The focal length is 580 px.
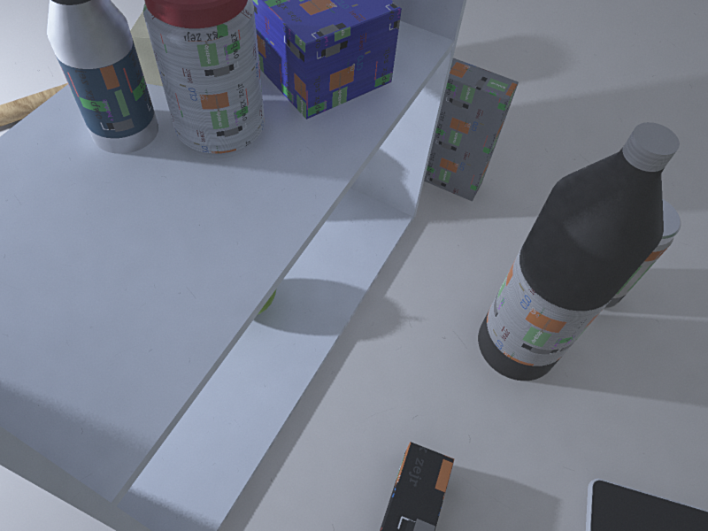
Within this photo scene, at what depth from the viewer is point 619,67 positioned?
3.017 feet

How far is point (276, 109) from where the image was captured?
1.466ft

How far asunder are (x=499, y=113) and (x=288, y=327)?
32.6 centimetres

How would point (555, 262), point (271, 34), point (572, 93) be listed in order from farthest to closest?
1. point (572, 93)
2. point (555, 262)
3. point (271, 34)

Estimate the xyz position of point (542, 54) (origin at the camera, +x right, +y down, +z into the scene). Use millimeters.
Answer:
(303, -340, 927)

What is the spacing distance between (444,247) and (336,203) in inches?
12.74

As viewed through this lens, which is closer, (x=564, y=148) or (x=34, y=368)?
(x=34, y=368)

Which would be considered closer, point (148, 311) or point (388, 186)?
point (148, 311)

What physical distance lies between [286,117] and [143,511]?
14.46 inches

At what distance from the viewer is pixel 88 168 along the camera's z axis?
1.323 ft

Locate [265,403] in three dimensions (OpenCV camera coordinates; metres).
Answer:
(-0.089, 0.138, 0.575)

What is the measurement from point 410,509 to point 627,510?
0.698 ft

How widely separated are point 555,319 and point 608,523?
7.97 inches

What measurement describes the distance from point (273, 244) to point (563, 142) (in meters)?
0.58

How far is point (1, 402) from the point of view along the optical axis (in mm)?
310

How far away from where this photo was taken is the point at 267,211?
391 millimetres

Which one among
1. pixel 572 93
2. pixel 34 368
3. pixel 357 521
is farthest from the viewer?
pixel 572 93

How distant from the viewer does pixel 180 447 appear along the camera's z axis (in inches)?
21.54

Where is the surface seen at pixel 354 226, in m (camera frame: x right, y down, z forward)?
(0.001, -0.048, 0.703)

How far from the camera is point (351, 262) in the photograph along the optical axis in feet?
2.21

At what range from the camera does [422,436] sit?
57.5 cm

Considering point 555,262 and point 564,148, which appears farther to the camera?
point 564,148

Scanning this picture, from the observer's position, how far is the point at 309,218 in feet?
1.28
